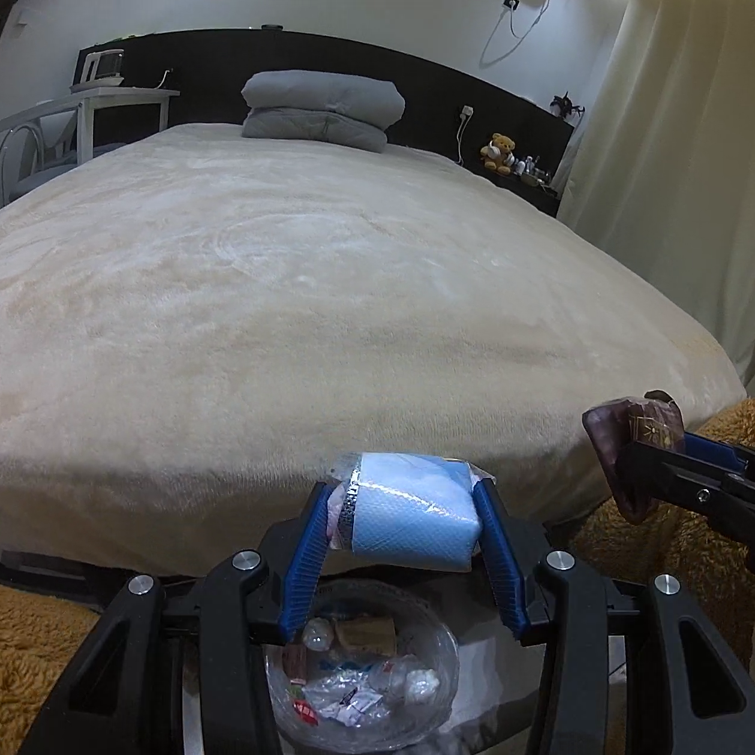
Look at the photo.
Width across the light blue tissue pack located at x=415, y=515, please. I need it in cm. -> From the image, the width of the light blue tissue pack located at x=415, y=515 is estimated at 4 cm.
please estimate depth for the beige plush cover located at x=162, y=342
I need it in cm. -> The distance from the camera to the beige plush cover located at x=162, y=342 is 19 cm.
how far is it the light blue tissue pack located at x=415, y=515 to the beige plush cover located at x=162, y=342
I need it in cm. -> The distance separating the light blue tissue pack located at x=415, y=515 and the beige plush cover located at x=162, y=342 is roughly 19 cm.
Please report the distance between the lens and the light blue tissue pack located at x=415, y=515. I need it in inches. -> Looking through the camera, the light blue tissue pack located at x=415, y=515 is about 4 in away.
